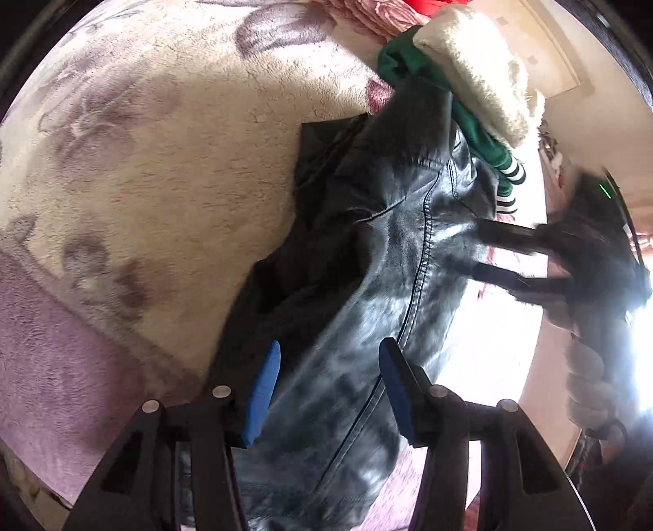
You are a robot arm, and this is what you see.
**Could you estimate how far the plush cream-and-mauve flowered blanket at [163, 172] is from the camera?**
approximately 147 mm

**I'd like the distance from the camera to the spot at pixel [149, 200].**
approximately 143 mm

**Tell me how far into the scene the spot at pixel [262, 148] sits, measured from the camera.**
approximately 183 mm

